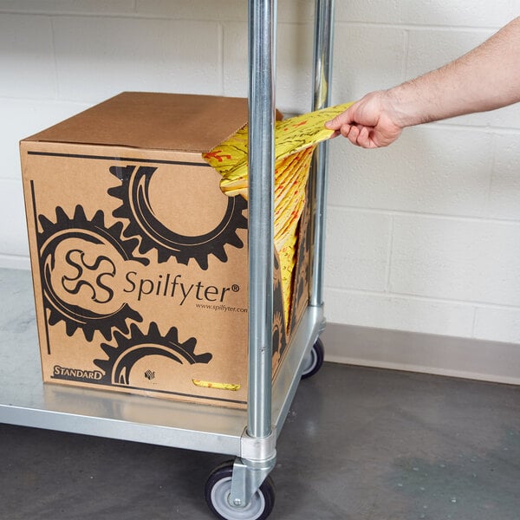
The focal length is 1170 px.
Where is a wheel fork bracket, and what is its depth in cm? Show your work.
Position in the image: (252, 468)
Opposite edges: (235, 506), (273, 428)
Size in the image = √((273 − 235)² + (506 − 428)²) = 87 px
True size ≈ 14.1 cm
Depth = focal length × true size ÷ size in the image = 1170 × 14.1 ÷ 87 = 189.6 cm
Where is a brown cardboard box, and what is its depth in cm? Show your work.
Position in the image: (143, 251)
Opposite edges: (112, 98), (177, 397)
Size in the image = √((177 − 112)² + (397 − 98)²) = 306 px
True size ≈ 50.8 cm
Depth = focal length × true size ÷ size in the image = 1170 × 50.8 ÷ 306 = 194.2 cm
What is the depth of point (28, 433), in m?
2.230
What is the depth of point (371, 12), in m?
2.277
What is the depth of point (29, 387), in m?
2.058
